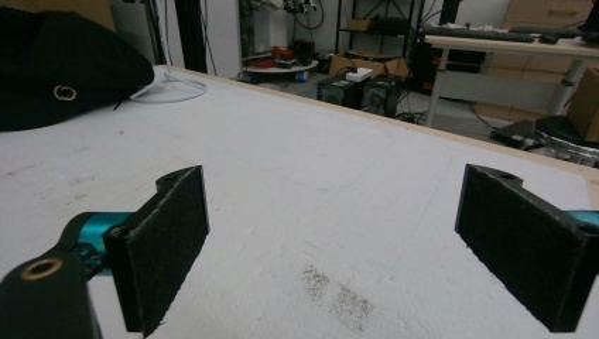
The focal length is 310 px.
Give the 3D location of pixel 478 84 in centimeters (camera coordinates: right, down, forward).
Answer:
(96.4, -45.8, 164.6)

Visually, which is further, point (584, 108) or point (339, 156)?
point (584, 108)

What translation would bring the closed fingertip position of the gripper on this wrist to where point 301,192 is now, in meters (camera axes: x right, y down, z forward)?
(-0.007, 0.016, 0.179)

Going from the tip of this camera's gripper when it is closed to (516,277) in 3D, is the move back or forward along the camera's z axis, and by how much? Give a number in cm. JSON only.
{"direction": "back", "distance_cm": 3.4}

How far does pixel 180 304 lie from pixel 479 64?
8.810 ft

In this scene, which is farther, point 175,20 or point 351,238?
point 175,20

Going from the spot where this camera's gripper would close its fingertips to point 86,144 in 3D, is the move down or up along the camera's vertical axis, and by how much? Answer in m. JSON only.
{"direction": "up", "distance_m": 0.036}

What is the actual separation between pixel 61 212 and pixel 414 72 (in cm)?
283.4

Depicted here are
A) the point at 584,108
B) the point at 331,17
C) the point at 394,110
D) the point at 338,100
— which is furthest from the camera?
the point at 331,17

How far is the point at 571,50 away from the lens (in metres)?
1.086

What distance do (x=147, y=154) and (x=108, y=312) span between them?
0.207 metres

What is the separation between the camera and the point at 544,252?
0.226 ft

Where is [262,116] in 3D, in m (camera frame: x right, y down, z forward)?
(-0.056, -0.078, 0.458)

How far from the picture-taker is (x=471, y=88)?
1.669m

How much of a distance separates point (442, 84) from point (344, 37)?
175.5 centimetres

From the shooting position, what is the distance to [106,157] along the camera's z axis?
0.341 meters

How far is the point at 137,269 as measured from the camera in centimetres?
6.3

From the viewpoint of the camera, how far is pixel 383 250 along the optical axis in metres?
0.229

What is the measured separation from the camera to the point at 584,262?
2.40 inches

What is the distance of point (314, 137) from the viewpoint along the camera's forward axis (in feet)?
1.302

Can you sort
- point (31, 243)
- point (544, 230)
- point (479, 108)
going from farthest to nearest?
point (479, 108)
point (31, 243)
point (544, 230)

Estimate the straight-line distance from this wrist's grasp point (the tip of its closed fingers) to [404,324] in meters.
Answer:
0.120

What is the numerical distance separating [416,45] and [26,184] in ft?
9.280

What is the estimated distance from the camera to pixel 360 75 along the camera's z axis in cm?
172.7

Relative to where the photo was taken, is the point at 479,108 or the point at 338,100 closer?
the point at 338,100

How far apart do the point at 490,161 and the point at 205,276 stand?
1.079 ft

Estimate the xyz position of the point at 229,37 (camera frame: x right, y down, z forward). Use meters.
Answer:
(-0.516, -0.973, 2.264)
